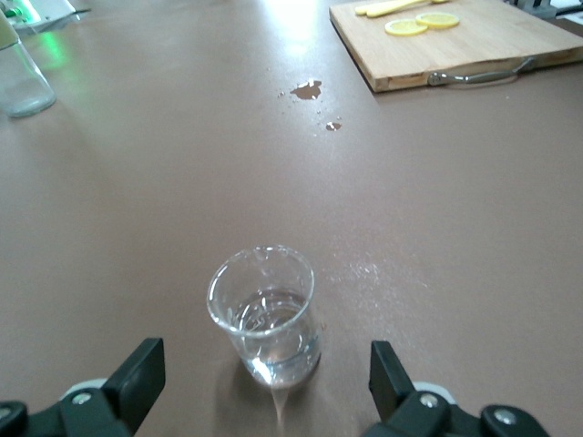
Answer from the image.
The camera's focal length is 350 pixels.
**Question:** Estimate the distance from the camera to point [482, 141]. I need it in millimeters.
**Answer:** Point [482, 141] sits about 305 millimetres away.

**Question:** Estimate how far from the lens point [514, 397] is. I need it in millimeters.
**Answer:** 161 millimetres.

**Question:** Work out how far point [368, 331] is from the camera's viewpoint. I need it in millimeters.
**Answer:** That's 194 millimetres.

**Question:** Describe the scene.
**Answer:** A clear glass holding some clear liquid stands on a brownish tabletop between two black gripper fingers. Behind it are small wet spots and a wooden board with a metal handle and yellow slices on it. Part of another clear glass container is visible at the upper left.

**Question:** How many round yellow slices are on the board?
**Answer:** Two slices

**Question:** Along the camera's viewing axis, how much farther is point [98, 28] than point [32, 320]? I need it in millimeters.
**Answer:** Around 582 millimetres, I think.

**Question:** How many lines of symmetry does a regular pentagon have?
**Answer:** A regular pentagon has five lines of symmetry.

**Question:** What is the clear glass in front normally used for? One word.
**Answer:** Drinking

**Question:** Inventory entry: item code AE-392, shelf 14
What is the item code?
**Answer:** AE-392

